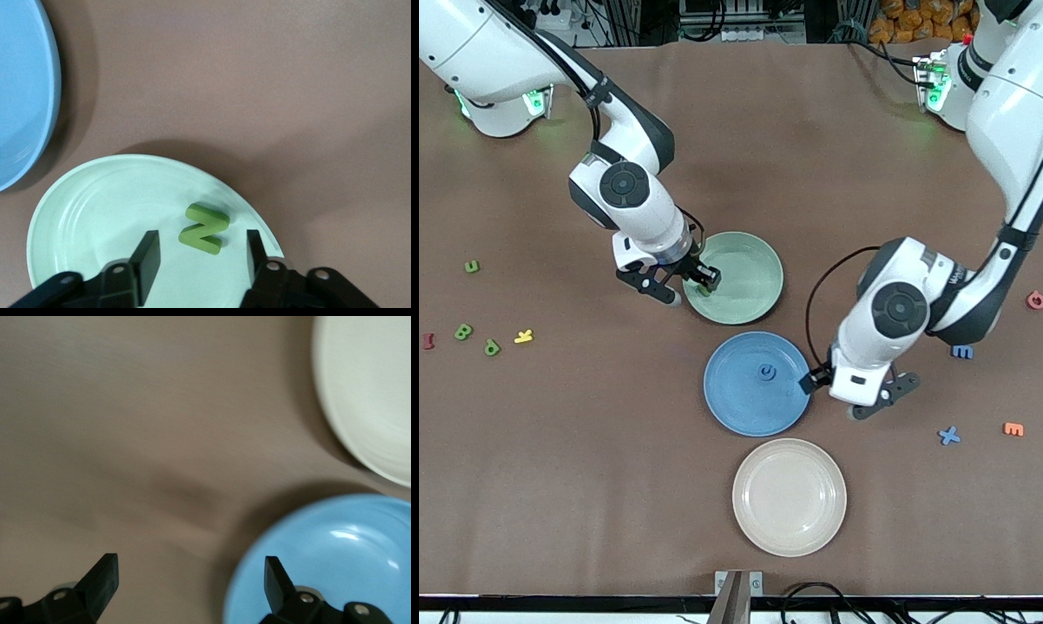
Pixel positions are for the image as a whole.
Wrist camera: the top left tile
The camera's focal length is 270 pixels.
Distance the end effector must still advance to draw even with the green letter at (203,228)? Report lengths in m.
0.026
